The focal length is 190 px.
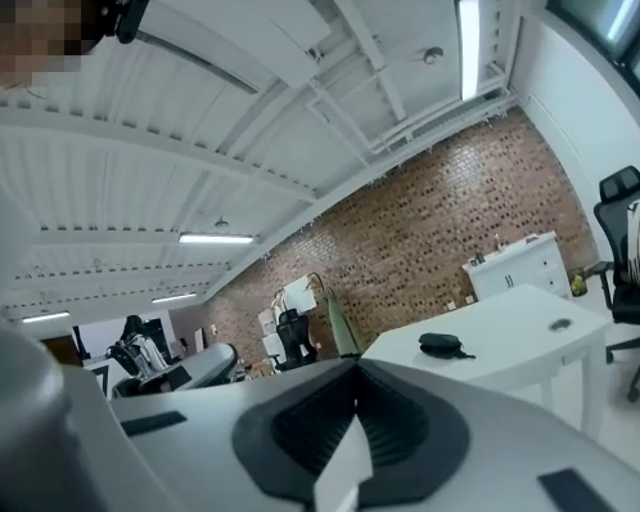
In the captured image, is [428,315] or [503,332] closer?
[503,332]

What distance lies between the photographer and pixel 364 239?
2.683 meters

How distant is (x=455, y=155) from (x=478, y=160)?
0.984 feet

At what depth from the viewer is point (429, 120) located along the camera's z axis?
1816 millimetres

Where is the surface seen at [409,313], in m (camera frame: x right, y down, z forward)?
(1.153, 0.753, 2.300)

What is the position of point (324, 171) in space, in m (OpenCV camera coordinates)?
(0.043, -1.246, 2.778)

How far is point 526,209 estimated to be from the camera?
1.459 metres

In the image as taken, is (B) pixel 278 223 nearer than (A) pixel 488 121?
No

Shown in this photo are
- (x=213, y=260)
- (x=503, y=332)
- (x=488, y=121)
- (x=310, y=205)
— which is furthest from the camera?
(x=213, y=260)

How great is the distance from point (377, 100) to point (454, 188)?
4.512 ft

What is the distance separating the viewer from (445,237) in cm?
204.9

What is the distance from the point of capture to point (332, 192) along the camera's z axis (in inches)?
115.90

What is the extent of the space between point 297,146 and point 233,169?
78.3cm

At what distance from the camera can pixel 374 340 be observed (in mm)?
2578

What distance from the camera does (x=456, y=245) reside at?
1.968m

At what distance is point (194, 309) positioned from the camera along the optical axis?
6.078m

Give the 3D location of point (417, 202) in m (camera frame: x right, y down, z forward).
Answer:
(1.222, -0.701, 2.250)

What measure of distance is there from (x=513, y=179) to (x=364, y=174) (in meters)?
1.953

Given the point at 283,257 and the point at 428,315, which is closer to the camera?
the point at 428,315

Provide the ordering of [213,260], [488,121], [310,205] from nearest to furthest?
[488,121]
[310,205]
[213,260]

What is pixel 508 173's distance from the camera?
156.5cm

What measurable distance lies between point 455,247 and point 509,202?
86.9cm

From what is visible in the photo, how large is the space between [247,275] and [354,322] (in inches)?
103.65
